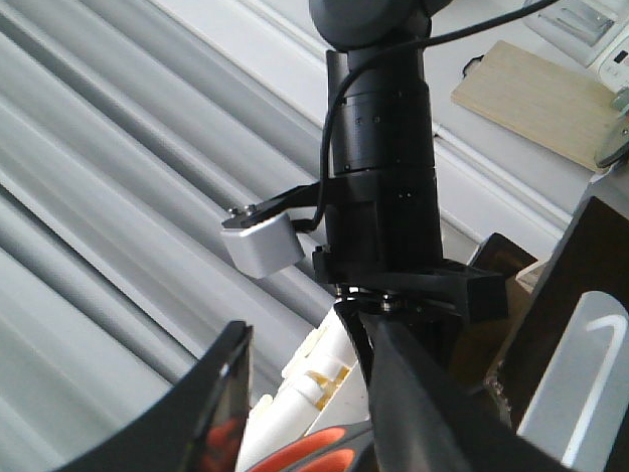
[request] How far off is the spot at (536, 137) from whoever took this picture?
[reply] 108.4cm.
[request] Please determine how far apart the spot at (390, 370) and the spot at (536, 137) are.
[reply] 111.0cm.
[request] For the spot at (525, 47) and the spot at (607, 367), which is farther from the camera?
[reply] The spot at (525, 47).
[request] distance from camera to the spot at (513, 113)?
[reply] 110.9cm.
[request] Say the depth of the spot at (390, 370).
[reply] 10.8cm.
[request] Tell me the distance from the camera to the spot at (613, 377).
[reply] 21.8cm.
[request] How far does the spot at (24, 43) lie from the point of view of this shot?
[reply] 115.7cm.
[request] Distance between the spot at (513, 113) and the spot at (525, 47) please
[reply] 25.0cm.
